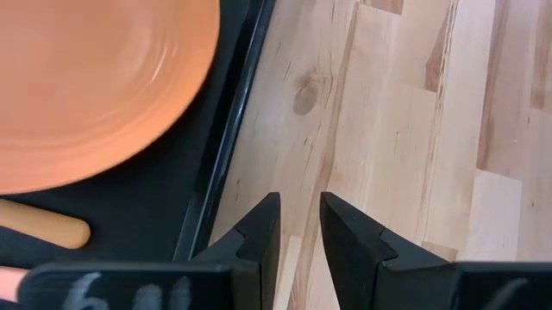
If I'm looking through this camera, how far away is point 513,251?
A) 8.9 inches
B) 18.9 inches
A

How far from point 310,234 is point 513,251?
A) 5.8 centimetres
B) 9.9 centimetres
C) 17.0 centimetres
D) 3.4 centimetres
C

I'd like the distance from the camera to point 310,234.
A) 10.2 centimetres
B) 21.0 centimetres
B

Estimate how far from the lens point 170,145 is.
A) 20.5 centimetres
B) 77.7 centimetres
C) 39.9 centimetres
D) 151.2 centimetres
A

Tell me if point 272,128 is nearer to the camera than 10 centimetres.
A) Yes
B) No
B

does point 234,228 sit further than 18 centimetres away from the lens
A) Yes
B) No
B

